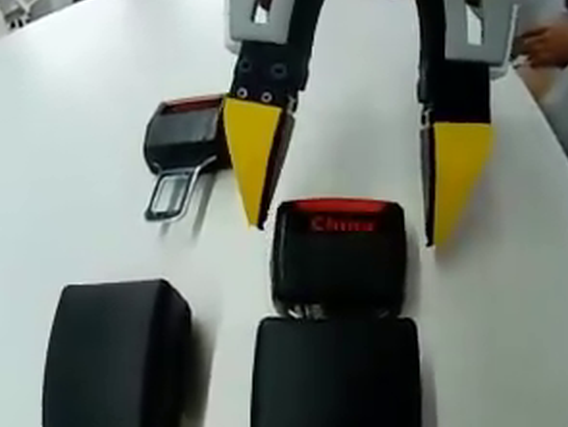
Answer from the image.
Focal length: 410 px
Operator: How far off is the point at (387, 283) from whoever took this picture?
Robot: 13.9 centimetres or so.
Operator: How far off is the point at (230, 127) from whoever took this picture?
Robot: 15.4 centimetres or so.
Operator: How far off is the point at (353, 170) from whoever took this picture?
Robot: 20.8 centimetres or so.
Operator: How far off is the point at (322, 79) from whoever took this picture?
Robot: 27.2 centimetres or so.
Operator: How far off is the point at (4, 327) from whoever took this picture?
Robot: 17.2 centimetres or so.
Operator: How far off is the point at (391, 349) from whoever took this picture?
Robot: 11.1 centimetres or so.
